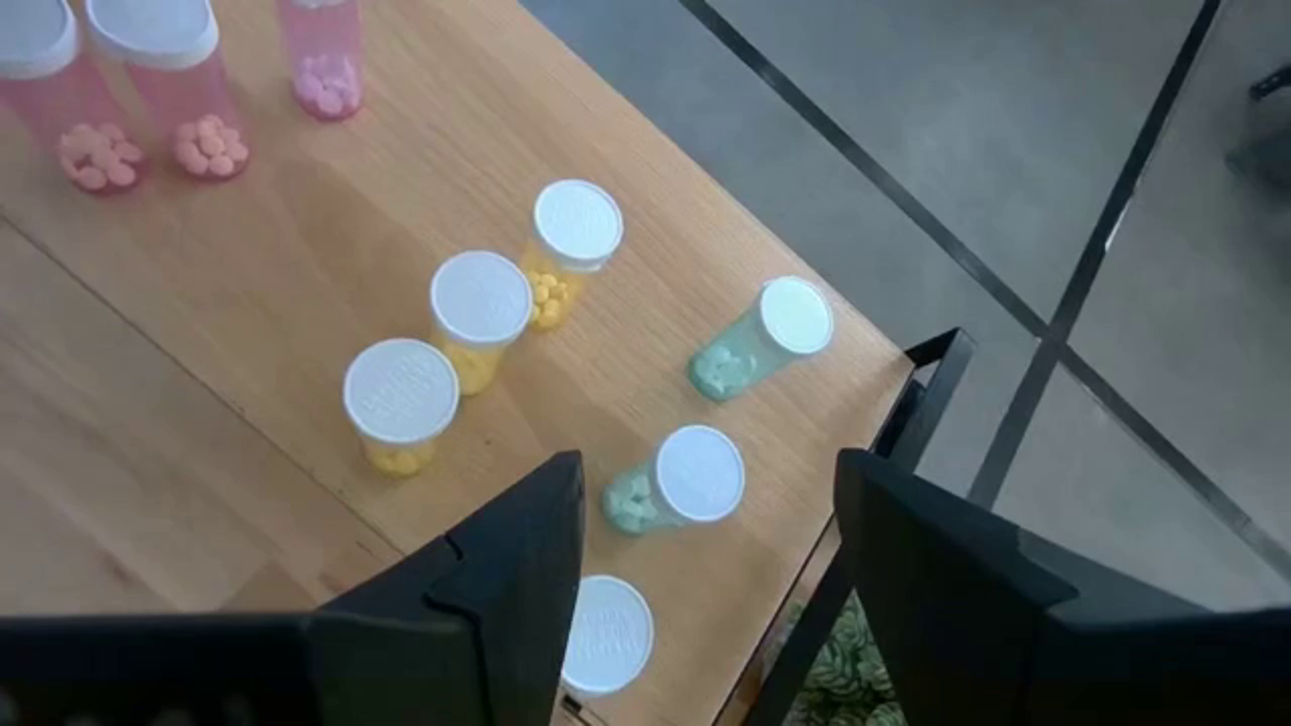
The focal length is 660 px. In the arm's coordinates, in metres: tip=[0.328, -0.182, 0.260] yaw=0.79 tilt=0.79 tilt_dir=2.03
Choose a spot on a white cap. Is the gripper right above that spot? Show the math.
White cap: at (575, 210)
Going straight down, the gripper lands at: (573, 547)
Offset right in the image ≈ -0.017 m
Offset up in the image ≈ 0.086 m
Image right, in the arm's axes = (cos(yaw), sin(yaw)) = (cos(0.79), sin(0.79)) = (0.704, 0.710)
Image up, in the arm's axes = (-sin(yaw), cos(yaw)) = (-0.710, 0.704)
Move = offset right · image right + offset up · image up = -0.017 · (0.704, 0.710) + 0.086 · (-0.710, 0.704) = (-0.073, 0.048) m
New position = tip + move = (0.328, -0.182) + (-0.073, 0.048) = (0.255, -0.134) m
Distance to move = √((-0.073)² + 0.048²) = 0.087 m
Lined up (within 0.02 m)? 0.087 ≥ 0.02, so no
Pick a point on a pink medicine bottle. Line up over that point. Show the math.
Pink medicine bottle: at (158, 37)
Going straight down, the gripper lands at: (573, 547)
Offset right in the image ≈ -0.127 m
Offset up in the image ≈ 0.114 m
Image right, in the arm's axes = (cos(yaw), sin(yaw)) = (cos(0.79), sin(0.79)) = (0.704, 0.710)
Image up, in the arm's axes = (-sin(yaw), cos(yaw)) = (-0.710, 0.704)
Move = offset right · image right + offset up · image up = -0.127 · (0.704, 0.710) + 0.114 · (-0.710, 0.704) = (-0.170, -0.010) m
New position = tip + move = (0.328, -0.182) + (-0.170, -0.010) = (0.158, -0.192) m
Distance to move = √((-0.170)² + (-0.010)²) = 0.170 m
Already lined up (within 0.02 m)? 0.170 ≥ 0.02, so no
